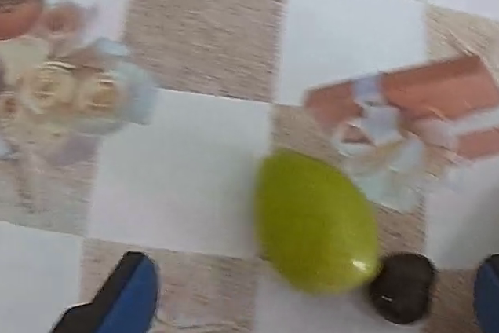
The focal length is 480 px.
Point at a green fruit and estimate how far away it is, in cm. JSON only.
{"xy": [313, 223], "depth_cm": 14.9}
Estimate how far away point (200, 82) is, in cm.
18.6
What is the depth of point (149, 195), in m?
0.170
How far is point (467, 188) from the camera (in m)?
0.199
